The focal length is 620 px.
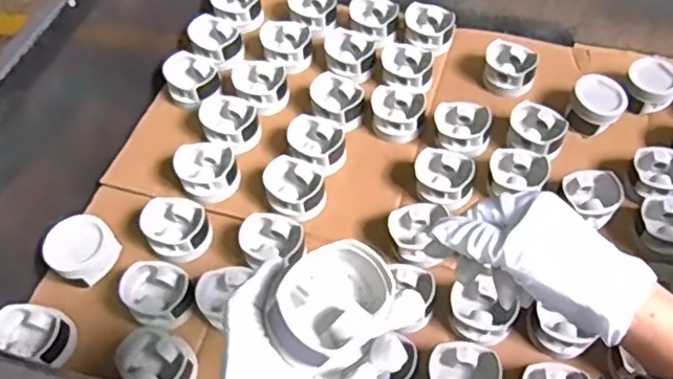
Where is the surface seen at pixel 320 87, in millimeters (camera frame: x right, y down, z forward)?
(-22, -147, 898)

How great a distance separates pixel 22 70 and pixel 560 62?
0.716 meters

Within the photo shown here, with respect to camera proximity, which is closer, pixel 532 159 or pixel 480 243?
pixel 480 243

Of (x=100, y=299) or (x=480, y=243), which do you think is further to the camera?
(x=100, y=299)

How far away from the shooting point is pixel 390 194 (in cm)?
82.2

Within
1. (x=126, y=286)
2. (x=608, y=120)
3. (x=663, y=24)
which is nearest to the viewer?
(x=126, y=286)

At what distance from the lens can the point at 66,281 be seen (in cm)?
78.1

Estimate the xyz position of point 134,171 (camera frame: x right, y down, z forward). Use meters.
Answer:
(-0.272, -0.025, 0.868)

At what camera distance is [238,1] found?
3.285 ft

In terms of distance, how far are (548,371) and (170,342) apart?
41.7 cm

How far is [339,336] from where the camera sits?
38.2 cm

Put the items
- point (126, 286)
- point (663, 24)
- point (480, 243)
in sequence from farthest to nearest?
point (663, 24) > point (126, 286) > point (480, 243)

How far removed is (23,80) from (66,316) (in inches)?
10.85

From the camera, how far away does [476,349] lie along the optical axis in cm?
66.2

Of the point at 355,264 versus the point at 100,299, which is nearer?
the point at 355,264

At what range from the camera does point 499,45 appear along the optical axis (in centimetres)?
90.1

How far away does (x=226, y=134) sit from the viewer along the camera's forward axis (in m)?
0.855

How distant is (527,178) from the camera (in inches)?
31.28

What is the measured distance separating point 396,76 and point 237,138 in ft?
0.809

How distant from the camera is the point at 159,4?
178.7cm

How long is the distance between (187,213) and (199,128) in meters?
0.143

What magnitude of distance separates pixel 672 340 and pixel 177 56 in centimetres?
77.8

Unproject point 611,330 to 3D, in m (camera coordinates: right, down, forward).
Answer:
(0.161, 0.083, 0.349)
